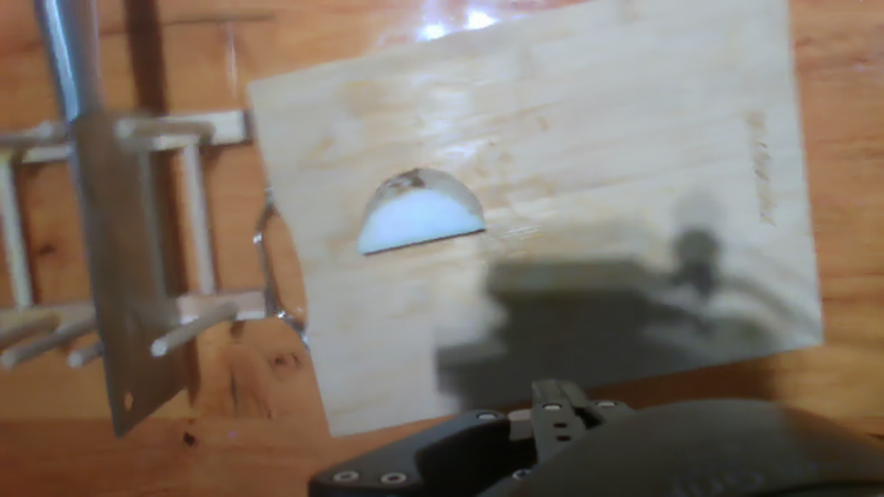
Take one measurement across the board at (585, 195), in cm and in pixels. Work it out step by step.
Actual size ≈ 32.6 cm
Opposite edges: (298, 250), (803, 155)
Size in the image = √((803 - 298)² + (250 - 155)²) = 514 px
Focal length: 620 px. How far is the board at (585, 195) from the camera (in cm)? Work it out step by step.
Distance from the camera = focal length · actual size / size in the image = 620 · 32.6 / 514 = 39.3 cm
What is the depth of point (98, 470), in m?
0.46
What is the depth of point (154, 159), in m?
0.40
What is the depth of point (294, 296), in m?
0.43
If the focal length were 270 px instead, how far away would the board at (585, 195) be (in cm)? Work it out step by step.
Distance from the camera = focal length · actual size / size in the image = 270 · 32.6 / 514 = 17.1 cm
